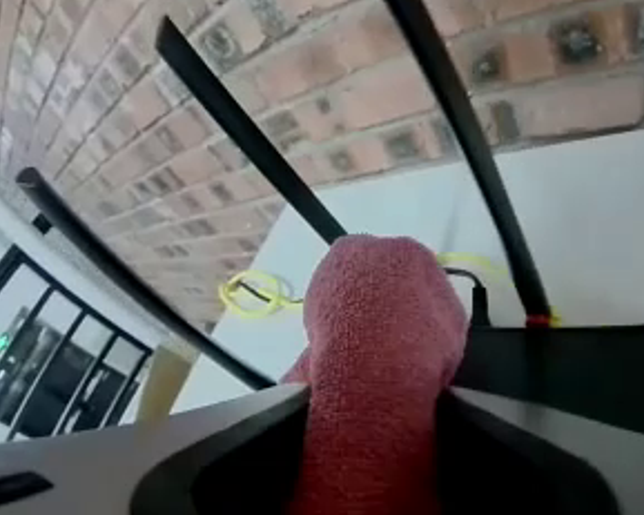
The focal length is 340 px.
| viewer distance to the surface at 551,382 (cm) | 12 |
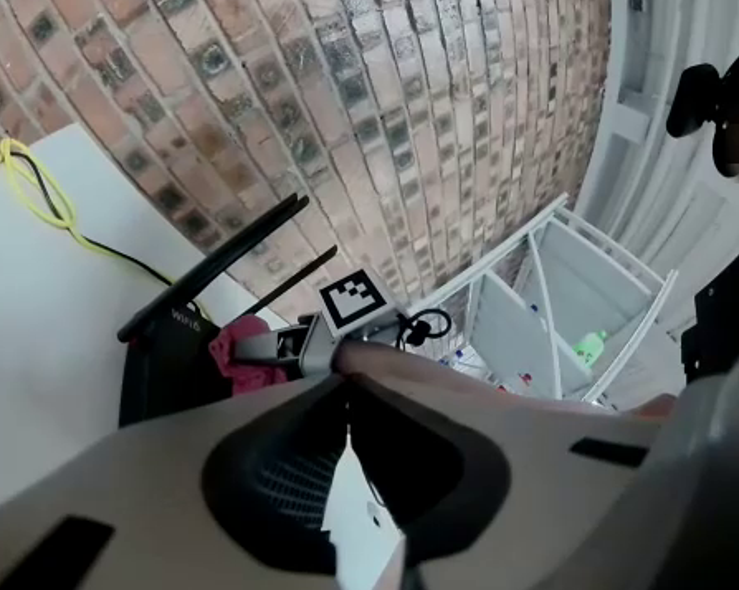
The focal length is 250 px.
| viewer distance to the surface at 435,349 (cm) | 163 |
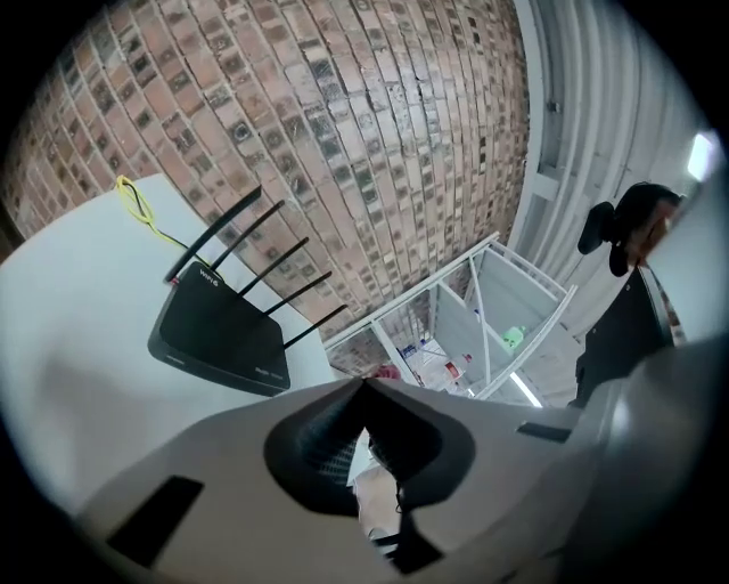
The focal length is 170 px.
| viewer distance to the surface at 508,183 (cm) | 78 |
